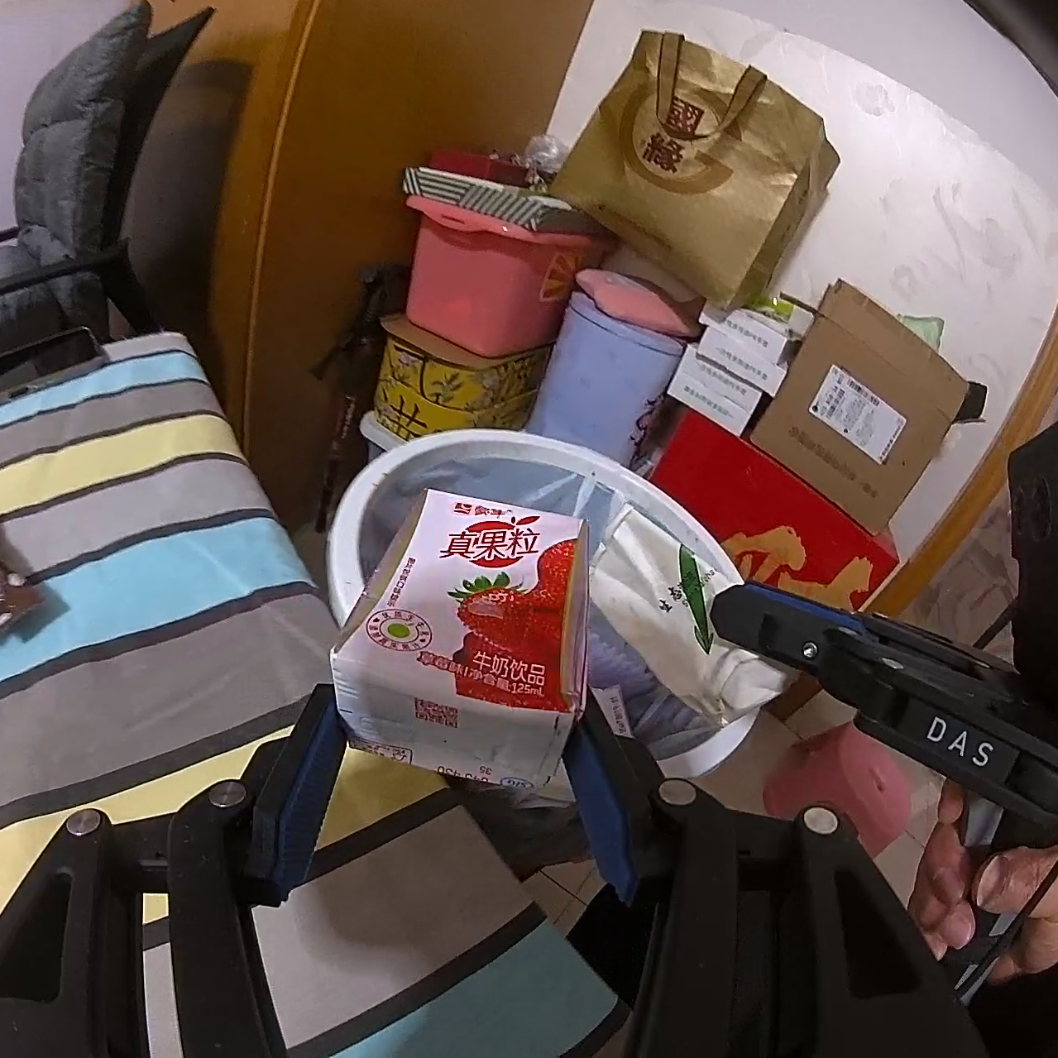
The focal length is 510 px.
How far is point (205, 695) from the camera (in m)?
0.16
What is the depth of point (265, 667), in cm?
17.6
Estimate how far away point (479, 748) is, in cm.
10.3
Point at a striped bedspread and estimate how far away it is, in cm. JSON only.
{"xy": [73, 495], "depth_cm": 20.5}
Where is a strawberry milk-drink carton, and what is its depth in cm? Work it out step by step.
Location: (464, 628)
Opposite edges: (353, 608), (585, 663)
Span in the image = √((585 − 353)² + (663 − 608)²) = 238 px
Actual span ≈ 5.2 cm
Depth = focal length × actual span ÷ span in the image = 510 × 5.2 ÷ 238 = 11.1 cm
